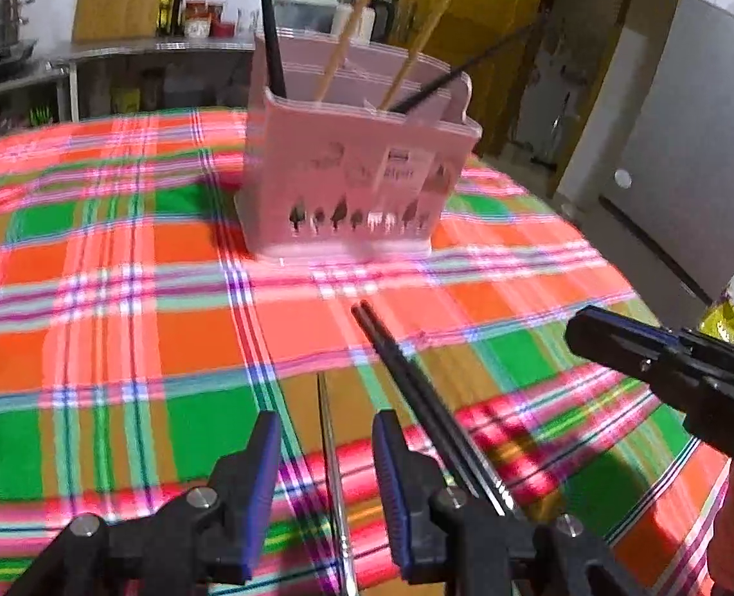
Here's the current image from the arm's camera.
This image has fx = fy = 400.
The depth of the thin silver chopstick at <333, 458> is 17 centimeters.
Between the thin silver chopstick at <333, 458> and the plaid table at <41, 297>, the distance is 19 centimeters.
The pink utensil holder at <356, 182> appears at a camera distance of 24 centimeters.
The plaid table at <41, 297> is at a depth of 17 centimeters.
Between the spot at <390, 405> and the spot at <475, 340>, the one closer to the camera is the spot at <390, 405>.
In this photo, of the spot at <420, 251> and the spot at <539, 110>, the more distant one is the spot at <539, 110>.
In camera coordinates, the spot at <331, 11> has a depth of 119 centimeters.
